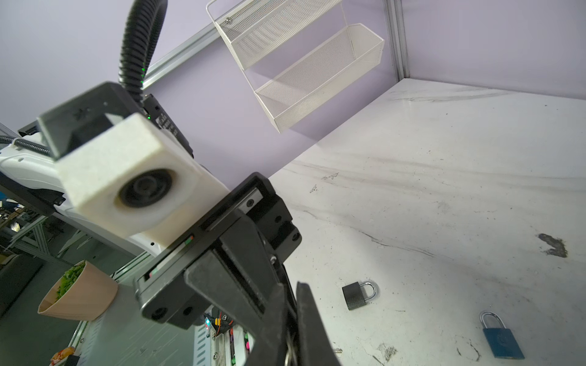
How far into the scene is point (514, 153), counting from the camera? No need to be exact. 36 centimetres
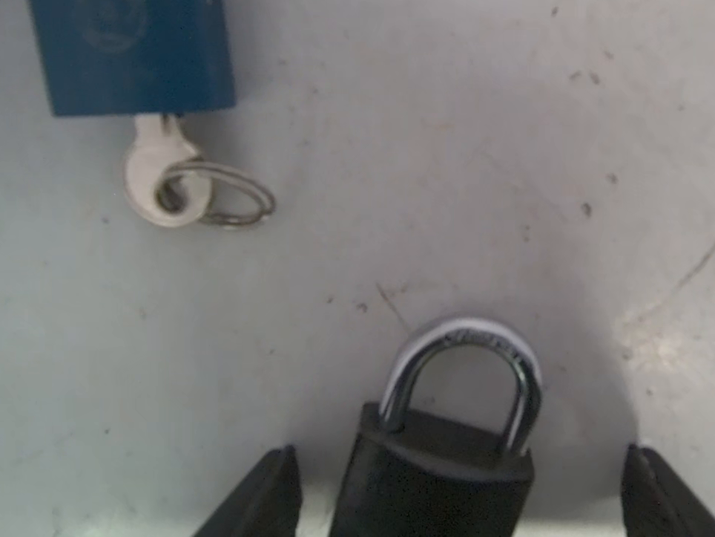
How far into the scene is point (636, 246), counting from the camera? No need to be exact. 8 centimetres
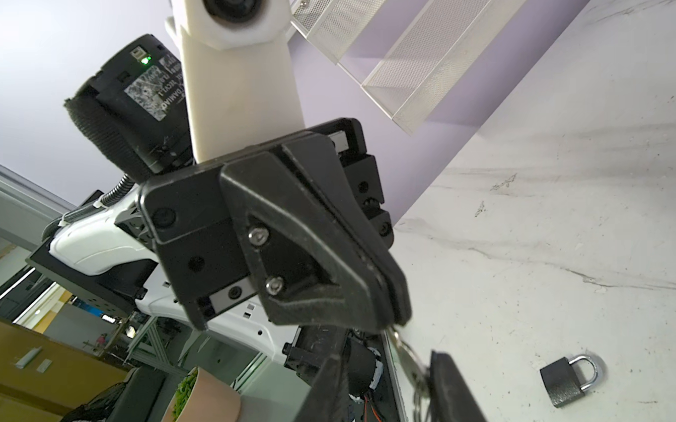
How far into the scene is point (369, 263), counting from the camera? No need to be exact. 9 centimetres
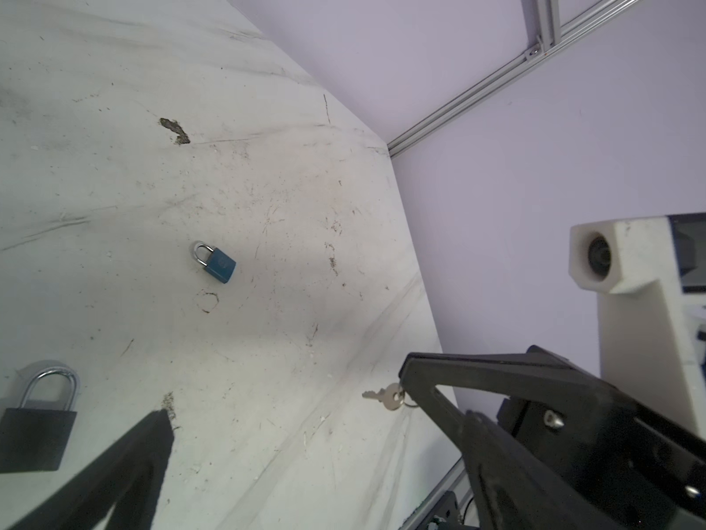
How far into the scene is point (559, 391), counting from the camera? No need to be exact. 14 centimetres
